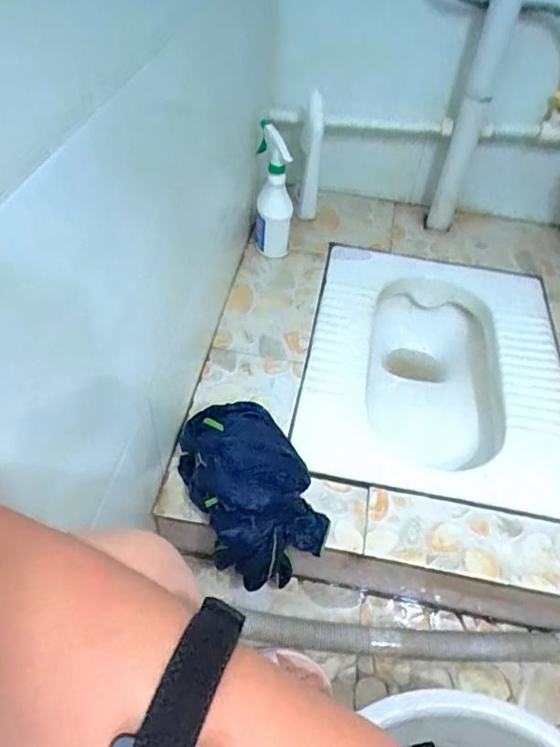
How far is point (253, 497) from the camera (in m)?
0.62
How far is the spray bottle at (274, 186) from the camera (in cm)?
97.6
